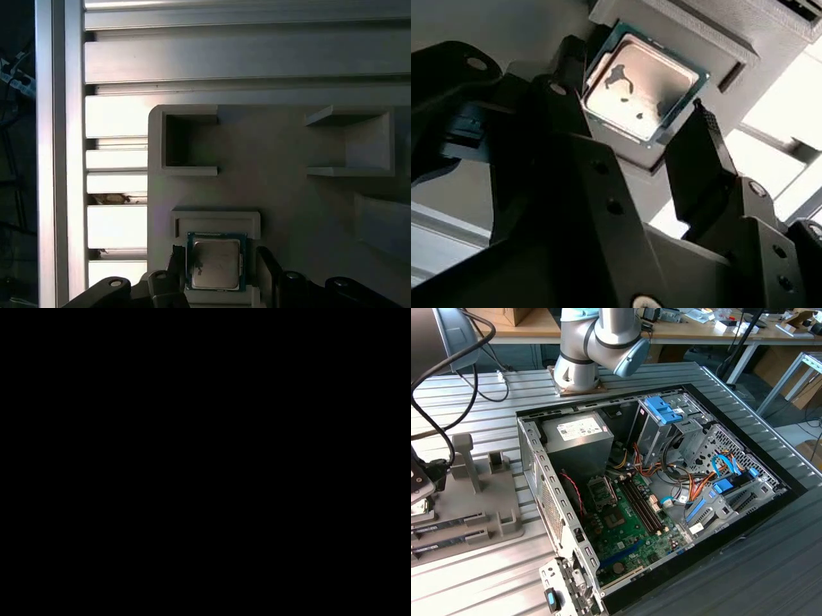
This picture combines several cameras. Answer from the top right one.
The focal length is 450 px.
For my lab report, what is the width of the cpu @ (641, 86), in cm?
3.6 cm

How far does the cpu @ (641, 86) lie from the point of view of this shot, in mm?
The cpu @ (641, 86) sits about 154 mm away.

